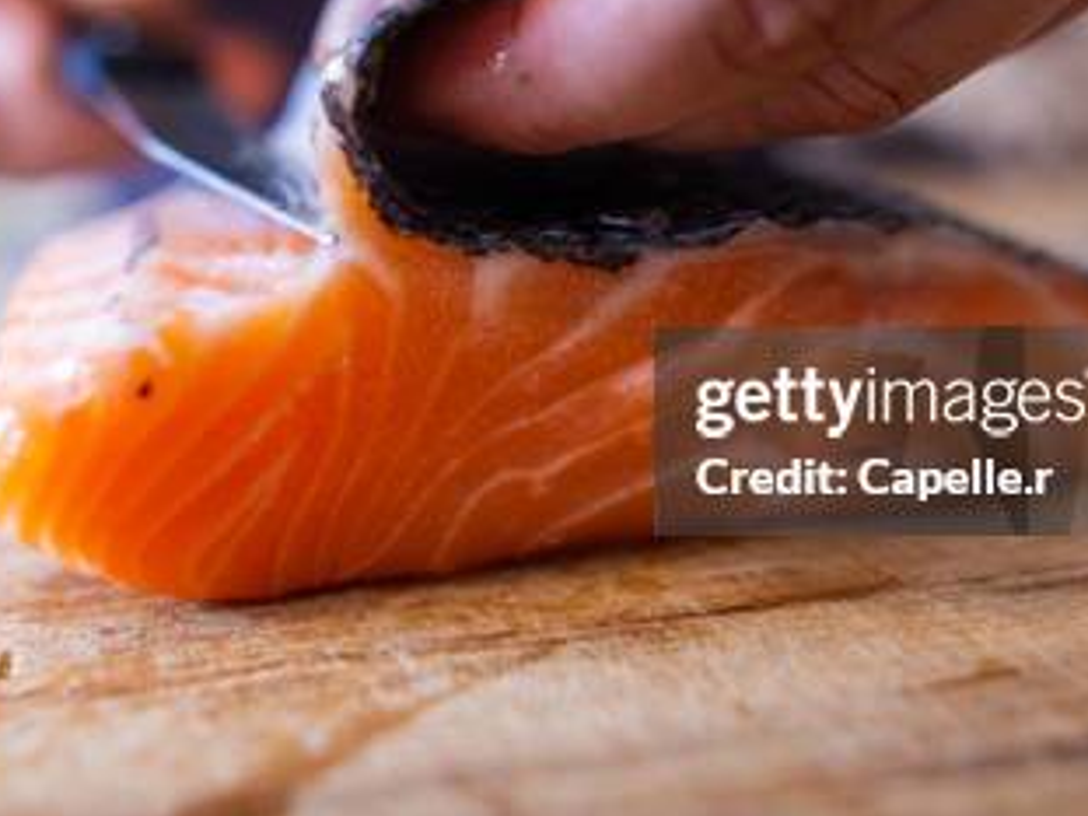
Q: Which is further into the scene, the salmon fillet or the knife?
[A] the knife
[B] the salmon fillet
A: A
